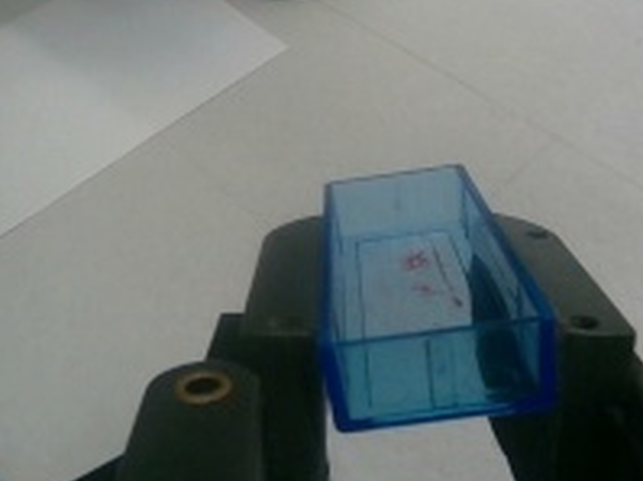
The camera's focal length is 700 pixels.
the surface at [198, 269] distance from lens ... 8.8 in
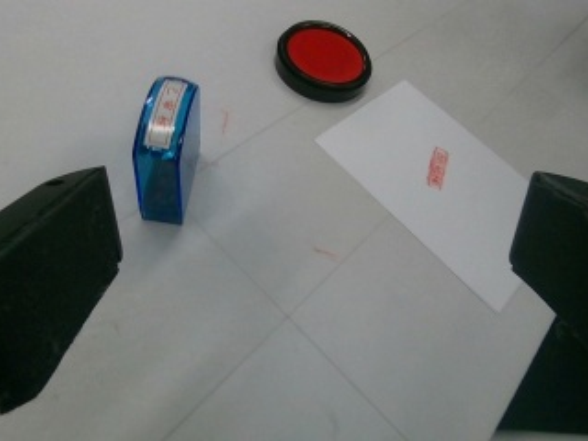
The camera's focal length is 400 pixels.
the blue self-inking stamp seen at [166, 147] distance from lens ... 6.4 in
